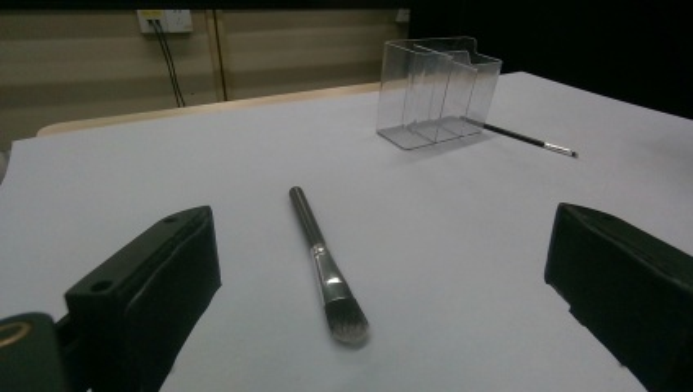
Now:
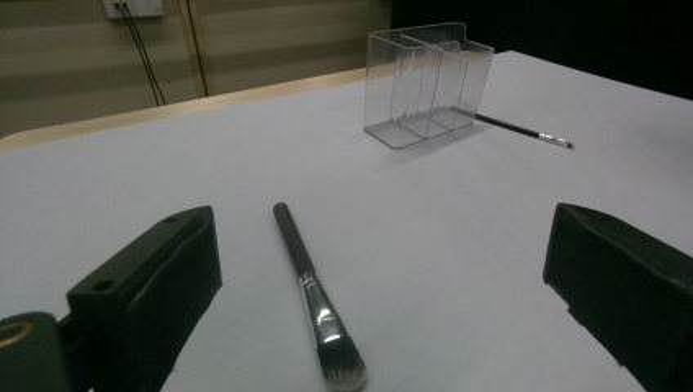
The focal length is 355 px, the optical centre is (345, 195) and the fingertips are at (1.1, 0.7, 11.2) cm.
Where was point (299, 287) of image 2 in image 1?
[310, 260]
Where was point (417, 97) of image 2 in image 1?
[428, 107]
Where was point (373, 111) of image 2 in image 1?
[386, 117]
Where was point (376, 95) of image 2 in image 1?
[389, 104]
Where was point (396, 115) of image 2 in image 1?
[407, 121]
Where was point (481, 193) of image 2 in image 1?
[486, 191]
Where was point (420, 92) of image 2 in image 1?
[431, 102]
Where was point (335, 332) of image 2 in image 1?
[342, 294]
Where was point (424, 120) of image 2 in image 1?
[434, 126]
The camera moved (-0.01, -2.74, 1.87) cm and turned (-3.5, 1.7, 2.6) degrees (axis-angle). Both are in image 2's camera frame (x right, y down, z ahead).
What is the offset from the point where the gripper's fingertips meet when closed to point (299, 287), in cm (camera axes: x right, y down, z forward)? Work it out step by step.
In image 1: (310, 260)
Lens distortion: small
With the camera's turn undone = (310, 260) rotated by (3.5, -1.7, -2.6) degrees = (302, 240)
Parallax in y = 240 - 287 = -47 px
Pixels from centre = 240 - 195 = 45 px
Depth = (focal length · move down - pixels from centre · move ahead) / parallax = (355 · (-2.74) - 45 · 1.87) / (-47) = (-972.7 - 84.15) / (-47) = -1056.85 / (-47) = 22.5 cm
Right of the camera = (x - centre x) · depth / focal length = (299 - 345) · 22.5 / 355 = -2.9 cm
Down from the camera = (y - centre y) · depth / focal length = (287 - 195) · 22.5 / 355 = 5.8 cm
From the fingertips = (right, down, depth) - fingertips = (-2.9, 5.8, 22.5) - (1.1, 0.7, 11.2) = (-4.0, 5.1, 11.3) cm
Would closing now pinch that exact spot? no
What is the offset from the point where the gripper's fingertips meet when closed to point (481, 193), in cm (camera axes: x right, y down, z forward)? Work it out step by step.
In image 1: (486, 191)
Lens distortion: small
With the camera's turn undone = (486, 191) rotated by (3.5, -1.7, -2.6) degrees = (474, 163)
Parallax in y = 163 - 193 = -30 px
Pixels from centre = 163 - 195 = -32 px
Depth = (focal length · move down - pixels from centre · move ahead) / parallax = (355 · (-2.74) - (-32) · 1.87) / (-30) = (-972.7 - (-59.84)) / (-30) = -912.86 / (-30) = 30.4 cm
Right of the camera = (x - centre x) · depth / focal length = (481 - 345) · 30.4 / 355 = 11.6 cm
Down from the camera = (y - centre y) · depth / focal length = (193 - 195) · 30.4 / 355 = -0.2 cm
From the fingertips = (right, down, depth) - fingertips = (11.6, -0.2, 30.4) - (1.1, 0.7, 11.2) = (10.5, -0.9, 19.2) cm
Would closing now pinch that exact spot? no
